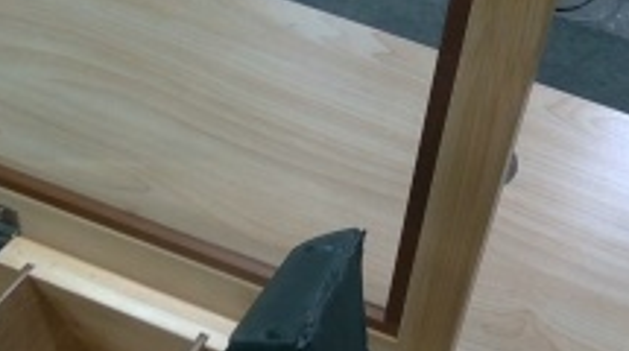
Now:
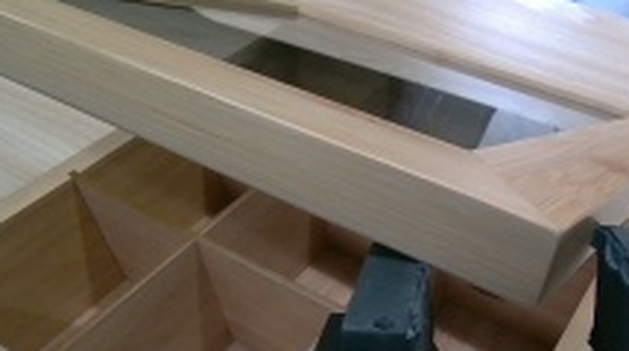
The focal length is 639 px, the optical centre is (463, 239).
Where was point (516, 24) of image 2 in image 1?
[286, 68]
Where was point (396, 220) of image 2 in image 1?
moved
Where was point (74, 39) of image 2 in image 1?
out of view
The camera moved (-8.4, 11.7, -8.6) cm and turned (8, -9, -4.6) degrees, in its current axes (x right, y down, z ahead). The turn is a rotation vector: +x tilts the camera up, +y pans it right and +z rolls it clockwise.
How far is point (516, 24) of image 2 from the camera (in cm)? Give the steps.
Match in image 1: (286, 68)
Lens distortion: small
Corrected for the turn = (286, 68) rotated by (-8, 9, 4.6) degrees = (404, 155)
Shift in y = 155 - 24 = 131 px
Pixels from centre = 155 - 239 = -84 px
Depth = (focal length * move down - pixels from centre * move ahead) / shift = (639 * 11.7 - (-84) * (-8.6)) / 131 = (7476.3 - 722.4) / 131 = 6753.9 / 131 = 51.6 cm
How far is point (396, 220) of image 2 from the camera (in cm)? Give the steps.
Match in image 1: it moved, so can't triangulate
Depth by eye ≈ 9.2 cm
